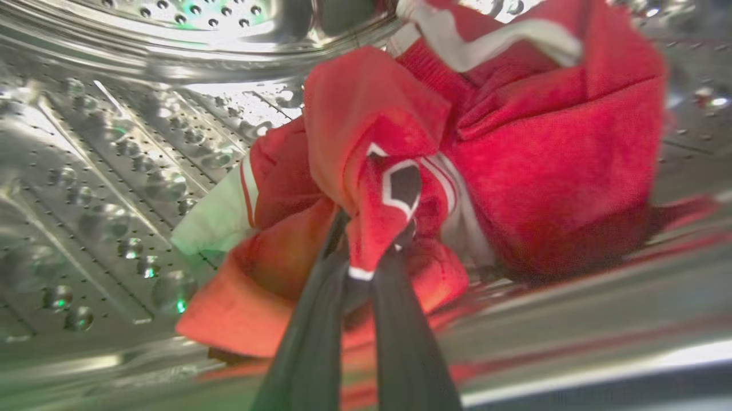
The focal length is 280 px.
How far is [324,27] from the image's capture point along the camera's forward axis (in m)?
0.29

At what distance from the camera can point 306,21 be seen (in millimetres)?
281

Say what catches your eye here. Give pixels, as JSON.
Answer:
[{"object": "red jersey", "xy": [377, 170]}]

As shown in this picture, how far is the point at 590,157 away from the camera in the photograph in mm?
127

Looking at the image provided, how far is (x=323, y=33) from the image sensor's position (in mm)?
290

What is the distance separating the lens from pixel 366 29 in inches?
11.40
